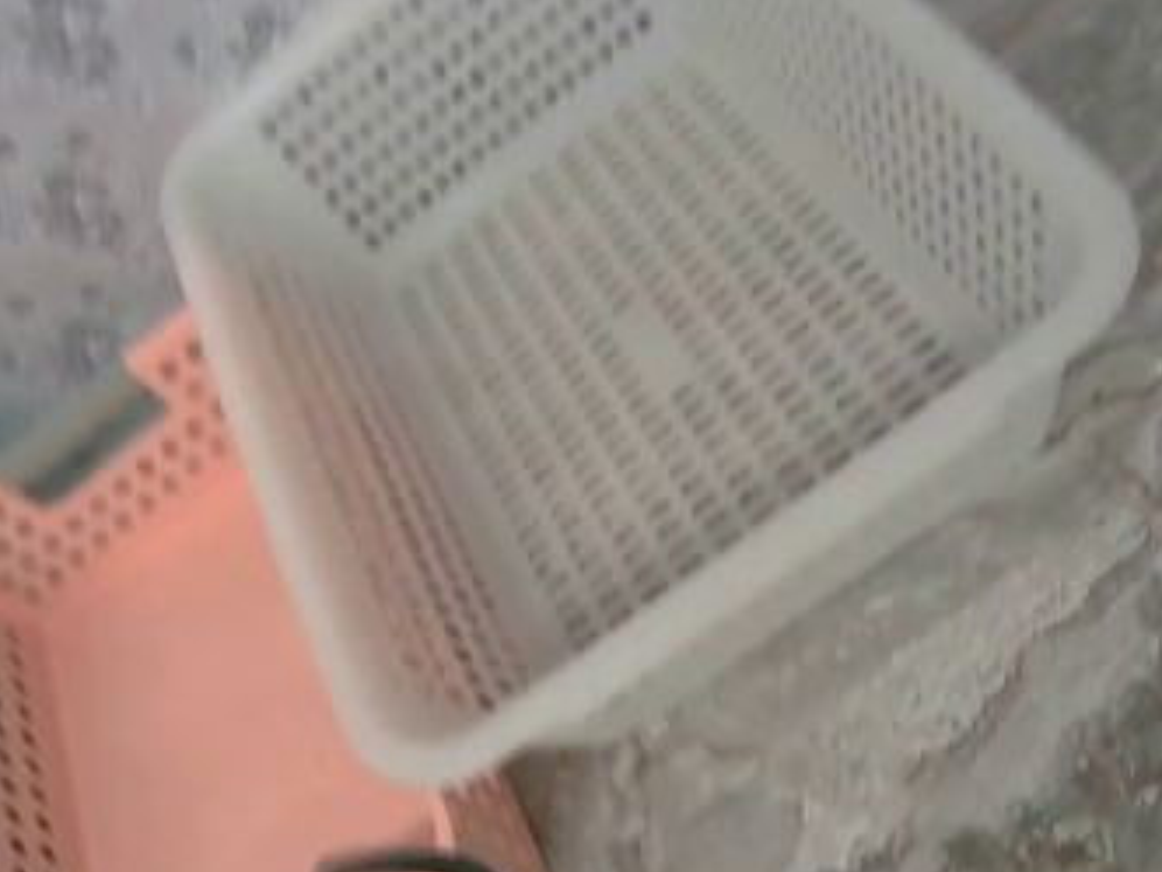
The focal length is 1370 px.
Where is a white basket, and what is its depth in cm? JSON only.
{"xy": [638, 264], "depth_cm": 56.6}
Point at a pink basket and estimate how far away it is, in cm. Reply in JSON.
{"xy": [141, 779], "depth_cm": 58.3}
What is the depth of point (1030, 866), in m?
0.396
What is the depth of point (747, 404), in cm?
51.0
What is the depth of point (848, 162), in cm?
51.9
